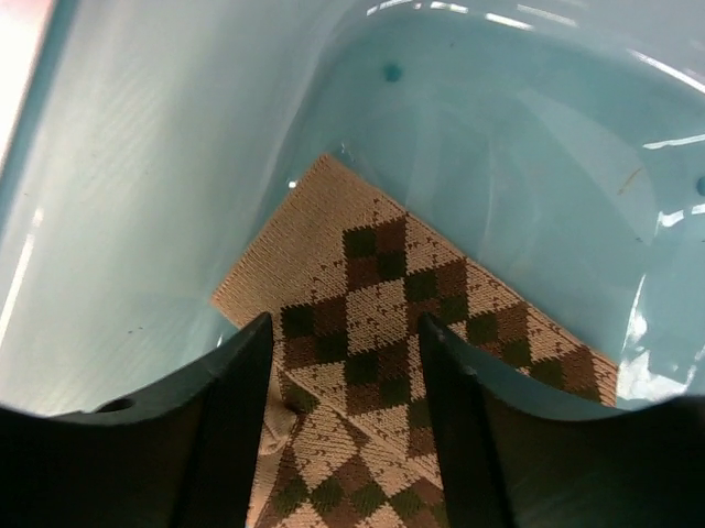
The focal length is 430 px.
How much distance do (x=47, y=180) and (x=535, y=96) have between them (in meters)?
0.195

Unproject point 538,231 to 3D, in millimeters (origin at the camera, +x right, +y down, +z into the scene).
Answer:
(73, -13, 166)

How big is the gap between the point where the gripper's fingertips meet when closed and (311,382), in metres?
0.028

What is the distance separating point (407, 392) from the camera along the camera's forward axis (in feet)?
0.521

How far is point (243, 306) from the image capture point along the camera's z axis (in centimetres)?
16.0

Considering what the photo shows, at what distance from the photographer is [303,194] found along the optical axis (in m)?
0.162

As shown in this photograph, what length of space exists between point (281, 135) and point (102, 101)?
72 millimetres

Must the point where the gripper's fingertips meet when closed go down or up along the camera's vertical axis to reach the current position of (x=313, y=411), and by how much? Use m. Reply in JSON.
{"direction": "down", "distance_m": 0.036}

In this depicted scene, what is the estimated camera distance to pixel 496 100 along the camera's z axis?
16.4cm

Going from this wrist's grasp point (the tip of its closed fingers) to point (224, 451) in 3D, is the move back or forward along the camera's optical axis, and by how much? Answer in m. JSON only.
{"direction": "back", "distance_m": 0.058}

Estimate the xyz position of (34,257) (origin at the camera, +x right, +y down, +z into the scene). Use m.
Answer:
(-0.128, -0.003, 0.173)

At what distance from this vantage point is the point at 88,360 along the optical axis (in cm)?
17.5

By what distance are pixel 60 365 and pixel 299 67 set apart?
0.154 metres

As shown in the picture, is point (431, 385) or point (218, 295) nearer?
point (431, 385)

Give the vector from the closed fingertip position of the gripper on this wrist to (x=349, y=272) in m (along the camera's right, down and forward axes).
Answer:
(0.002, -0.018, 0.012)

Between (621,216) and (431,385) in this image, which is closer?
(431,385)

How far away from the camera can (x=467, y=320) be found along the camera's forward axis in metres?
0.162

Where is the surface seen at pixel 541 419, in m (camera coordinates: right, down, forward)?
(0.027, 0.022, 0.061)

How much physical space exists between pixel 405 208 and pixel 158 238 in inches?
3.86

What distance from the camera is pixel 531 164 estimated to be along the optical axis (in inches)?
6.49

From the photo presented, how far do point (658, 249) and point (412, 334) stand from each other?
0.102 metres

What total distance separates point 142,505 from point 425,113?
0.151 m

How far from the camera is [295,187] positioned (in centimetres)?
16.2

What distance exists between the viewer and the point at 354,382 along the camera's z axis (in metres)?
0.159
